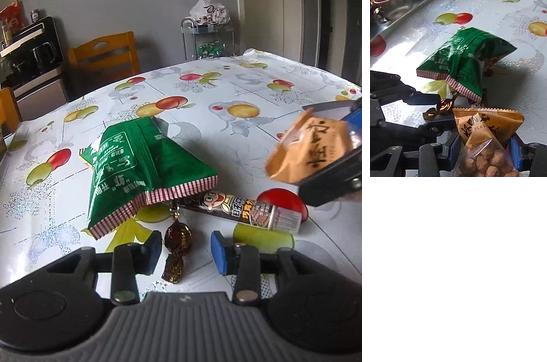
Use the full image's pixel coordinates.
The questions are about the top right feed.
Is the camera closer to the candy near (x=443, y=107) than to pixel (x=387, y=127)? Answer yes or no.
No
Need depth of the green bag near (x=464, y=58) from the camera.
24 centimeters
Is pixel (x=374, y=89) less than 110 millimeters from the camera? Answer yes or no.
No
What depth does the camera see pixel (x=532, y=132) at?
23 centimeters
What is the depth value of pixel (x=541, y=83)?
28 centimeters
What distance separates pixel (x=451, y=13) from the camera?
45 centimeters
